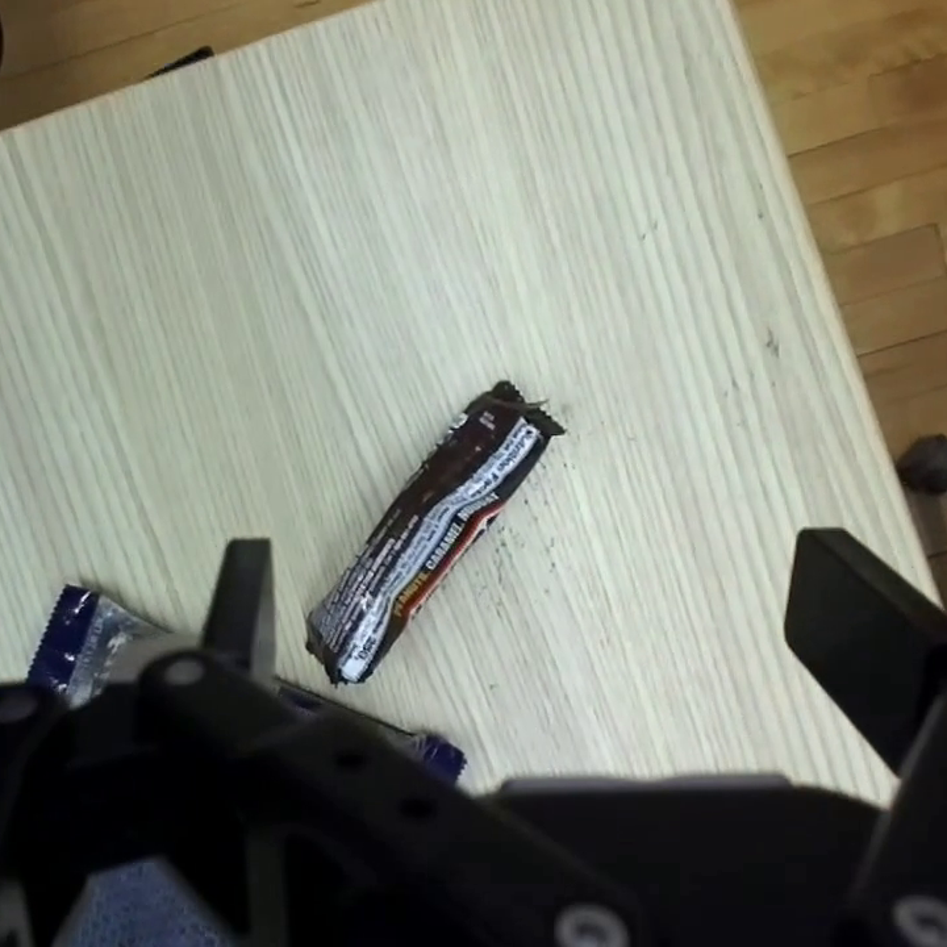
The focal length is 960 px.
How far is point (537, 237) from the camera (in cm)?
37.1
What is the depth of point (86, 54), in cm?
110.6
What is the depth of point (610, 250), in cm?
37.0
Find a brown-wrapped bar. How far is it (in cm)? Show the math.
Location: (492, 445)
Endpoints: (321, 662), (527, 403)
Size in pixels = sqrt((527 - 321)^2 + (662 - 403)^2) = 331 px
True size: about 12.1 cm
Distance from the camera = focal length * true size / size in pixels = 960 * 12.1 / 331 = 35.1 cm
